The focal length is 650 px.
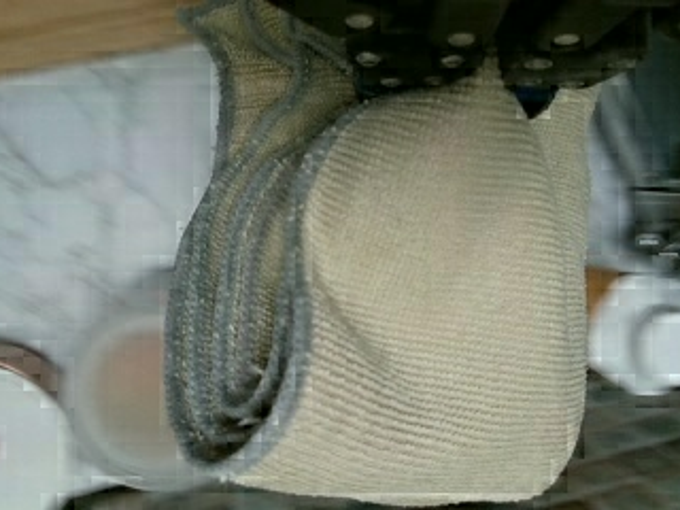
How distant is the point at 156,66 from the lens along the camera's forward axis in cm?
46.8

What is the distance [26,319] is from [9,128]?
141mm

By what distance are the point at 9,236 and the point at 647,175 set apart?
18.48 inches

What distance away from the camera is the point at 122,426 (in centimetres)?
36.1

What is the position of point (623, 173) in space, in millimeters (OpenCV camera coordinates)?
(219, -63, 517)

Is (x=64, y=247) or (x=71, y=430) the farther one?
(x=64, y=247)

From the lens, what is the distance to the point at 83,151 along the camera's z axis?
1.545 feet

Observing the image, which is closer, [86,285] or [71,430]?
[71,430]

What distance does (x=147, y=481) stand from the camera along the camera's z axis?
14.62 inches

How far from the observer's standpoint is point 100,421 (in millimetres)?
359

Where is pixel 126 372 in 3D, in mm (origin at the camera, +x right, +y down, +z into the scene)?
(-118, 65, 358)

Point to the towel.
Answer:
(428,319)

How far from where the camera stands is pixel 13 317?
1.581 ft

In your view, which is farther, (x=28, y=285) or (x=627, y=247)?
(x=627, y=247)

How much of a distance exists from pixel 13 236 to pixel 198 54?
0.624 feet

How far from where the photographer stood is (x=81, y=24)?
1.432 ft

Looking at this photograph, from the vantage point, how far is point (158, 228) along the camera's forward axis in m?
0.49

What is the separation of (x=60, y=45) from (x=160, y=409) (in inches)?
10.09
